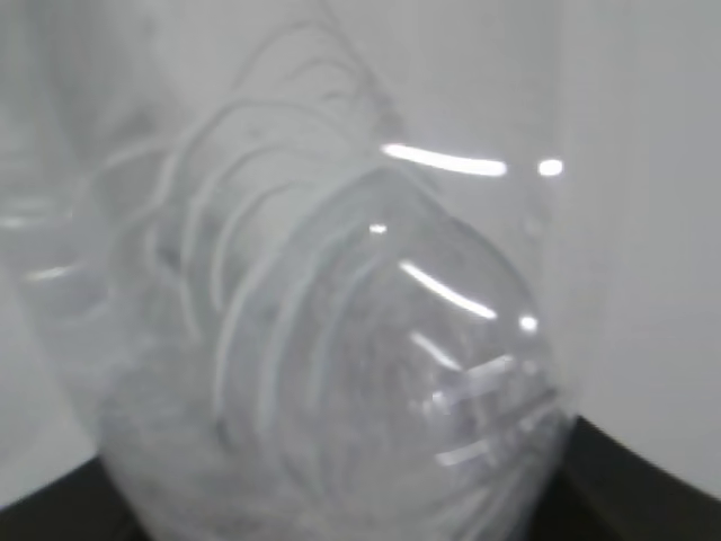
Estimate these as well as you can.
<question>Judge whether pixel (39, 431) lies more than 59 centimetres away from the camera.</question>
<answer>no</answer>
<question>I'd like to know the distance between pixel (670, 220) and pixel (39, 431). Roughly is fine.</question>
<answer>approximately 32 centimetres</answer>
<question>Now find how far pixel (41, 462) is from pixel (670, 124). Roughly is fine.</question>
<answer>approximately 35 centimetres</answer>
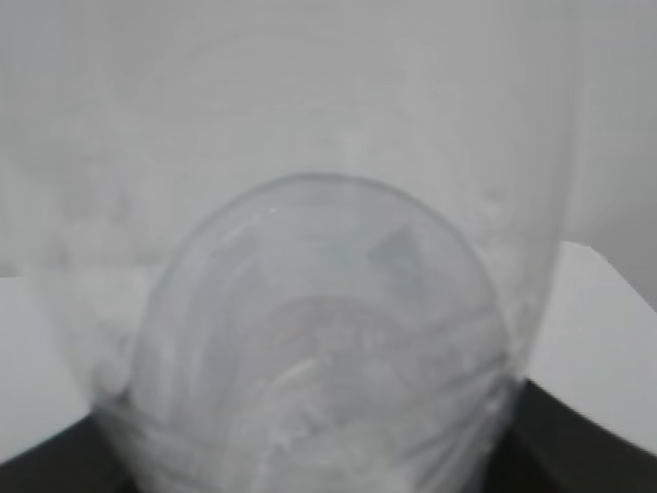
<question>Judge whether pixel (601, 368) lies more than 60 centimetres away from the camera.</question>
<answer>no</answer>
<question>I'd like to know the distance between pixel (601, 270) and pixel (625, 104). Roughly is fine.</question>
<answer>approximately 15 centimetres</answer>
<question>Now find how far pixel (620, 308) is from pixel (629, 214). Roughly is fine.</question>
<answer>approximately 13 centimetres</answer>
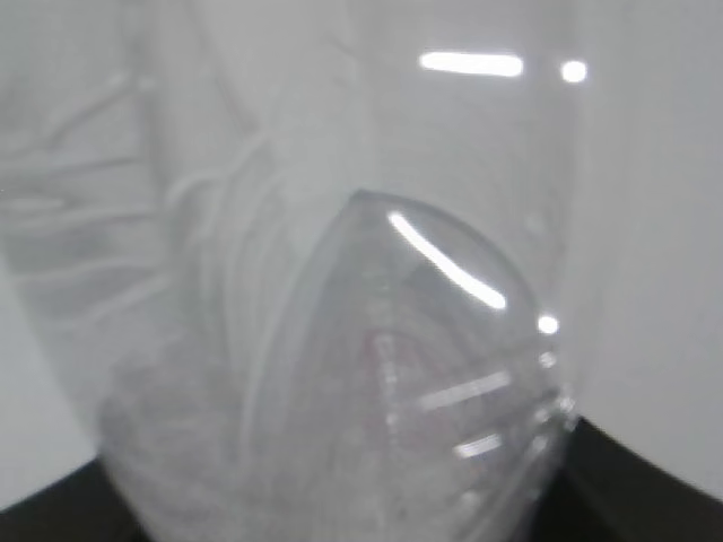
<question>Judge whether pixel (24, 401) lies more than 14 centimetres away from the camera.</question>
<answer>yes</answer>
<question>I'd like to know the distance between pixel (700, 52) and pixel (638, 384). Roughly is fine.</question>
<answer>approximately 19 centimetres</answer>
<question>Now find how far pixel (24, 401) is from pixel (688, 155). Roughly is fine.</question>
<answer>approximately 40 centimetres</answer>
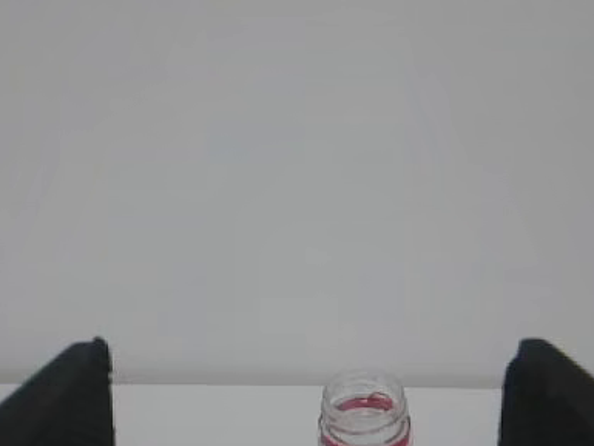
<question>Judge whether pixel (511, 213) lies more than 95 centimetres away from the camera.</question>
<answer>no</answer>
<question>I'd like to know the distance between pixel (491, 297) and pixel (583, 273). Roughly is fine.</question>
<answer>approximately 7 centimetres</answer>
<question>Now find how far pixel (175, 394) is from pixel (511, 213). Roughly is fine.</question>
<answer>approximately 31 centimetres</answer>
